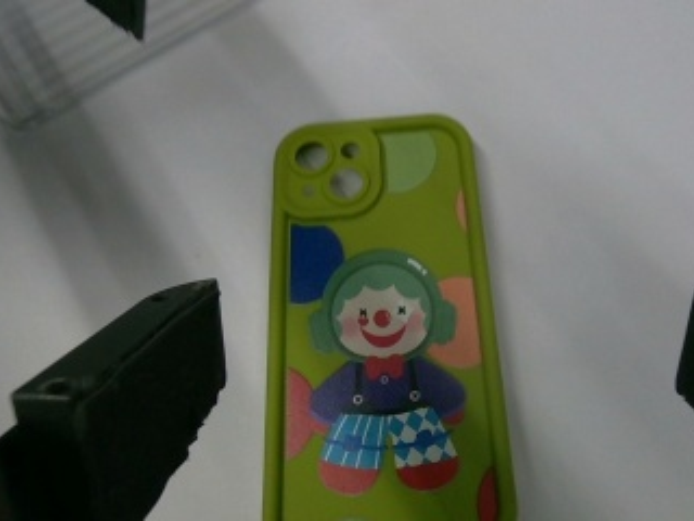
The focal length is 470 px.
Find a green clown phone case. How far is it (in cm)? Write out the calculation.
Location: (389, 428)
Edge pixels: (272, 318), (491, 318)
Span in the image = 491 - 272 = 219 px
Real span ≈ 7.3 cm
Distance = focal length · real span / span in the image = 470 · 7.3 / 219 = 15.7 cm
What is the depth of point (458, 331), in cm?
15.4
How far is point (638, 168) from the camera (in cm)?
18.1
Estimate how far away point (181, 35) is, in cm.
22.0
